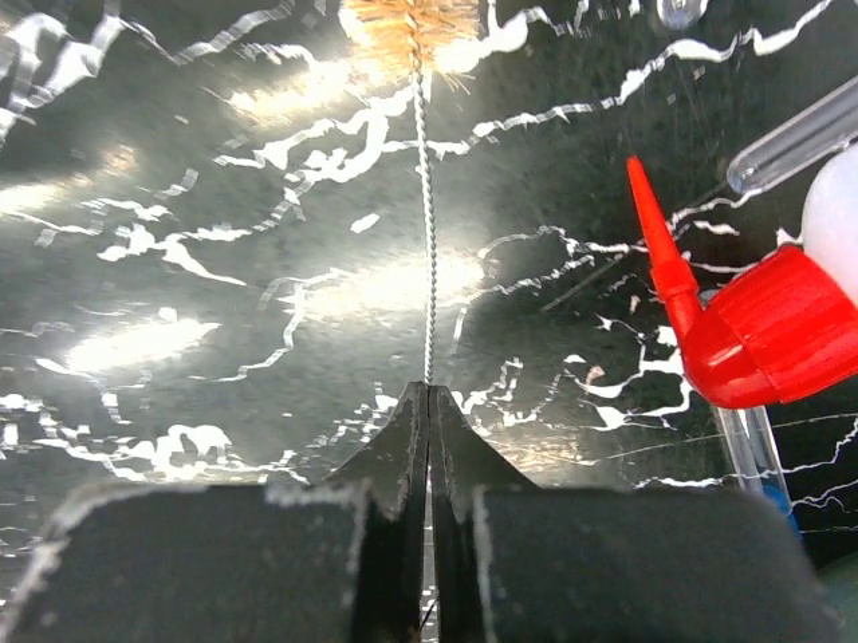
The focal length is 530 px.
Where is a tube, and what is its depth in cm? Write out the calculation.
Position in the image: (823, 127)
Endpoints: (787, 121), (813, 161)
Size in pixels = √((813 - 787)² + (161 - 121)²) = 48 px
True size ≈ 1.3 cm
Distance from the camera = focal length · true size / size in pixels = 530 · 1.3 / 48 = 14.4 cm
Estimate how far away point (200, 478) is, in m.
0.24
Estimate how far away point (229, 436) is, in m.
0.22
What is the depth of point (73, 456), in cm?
25.2
